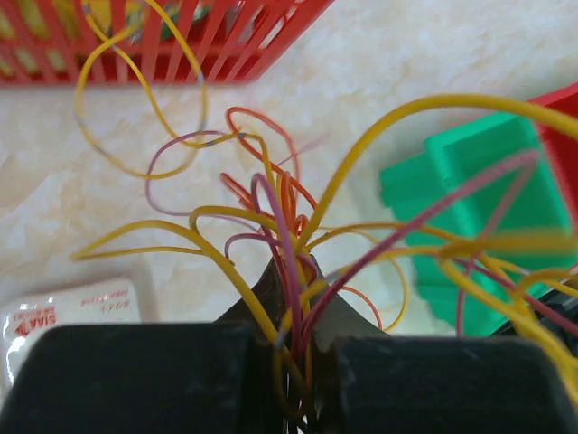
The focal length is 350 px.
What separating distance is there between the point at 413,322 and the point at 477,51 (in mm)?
319

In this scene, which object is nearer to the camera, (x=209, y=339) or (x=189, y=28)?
(x=209, y=339)

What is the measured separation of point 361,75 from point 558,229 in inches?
8.75

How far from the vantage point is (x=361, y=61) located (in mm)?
339

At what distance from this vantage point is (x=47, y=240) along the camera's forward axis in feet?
0.733

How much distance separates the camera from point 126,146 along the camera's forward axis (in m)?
0.249

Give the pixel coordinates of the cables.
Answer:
(291, 249)

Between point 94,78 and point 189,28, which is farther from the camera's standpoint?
point 94,78

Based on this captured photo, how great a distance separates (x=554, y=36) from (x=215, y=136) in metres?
0.487

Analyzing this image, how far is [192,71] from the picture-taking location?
23.8 centimetres

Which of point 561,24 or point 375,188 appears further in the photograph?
point 561,24

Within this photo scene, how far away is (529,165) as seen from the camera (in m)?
0.296

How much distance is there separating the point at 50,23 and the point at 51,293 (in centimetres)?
14.0

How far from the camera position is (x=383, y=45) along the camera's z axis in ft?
1.157

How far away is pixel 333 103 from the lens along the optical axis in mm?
320

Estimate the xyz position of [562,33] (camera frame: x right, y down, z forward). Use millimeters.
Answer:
(365, -251, 475)

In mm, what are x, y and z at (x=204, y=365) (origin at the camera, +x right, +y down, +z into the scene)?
(-8, 13, 32)

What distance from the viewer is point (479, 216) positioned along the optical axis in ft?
1.185
